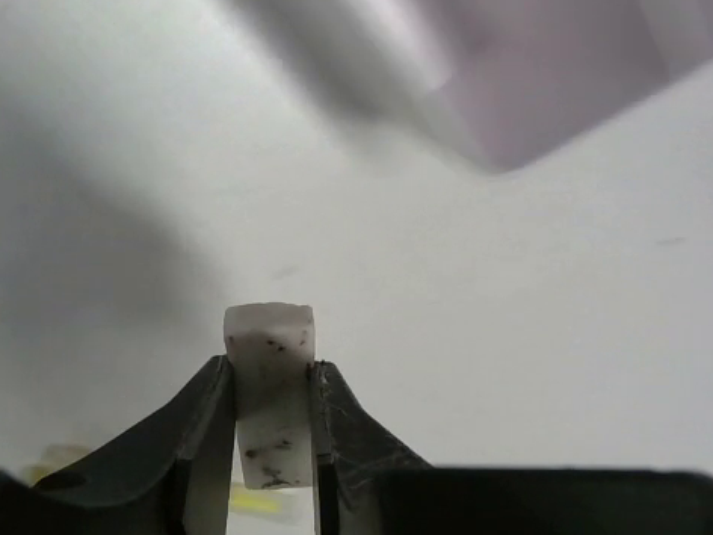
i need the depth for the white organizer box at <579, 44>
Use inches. 9.1 in
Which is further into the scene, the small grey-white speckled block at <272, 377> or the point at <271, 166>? the point at <271, 166>
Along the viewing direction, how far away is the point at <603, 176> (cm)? 26.1 cm
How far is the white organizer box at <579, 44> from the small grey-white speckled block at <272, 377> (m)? 0.172 m
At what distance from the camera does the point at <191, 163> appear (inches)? 7.9 in
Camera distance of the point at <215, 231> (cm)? 21.4 cm
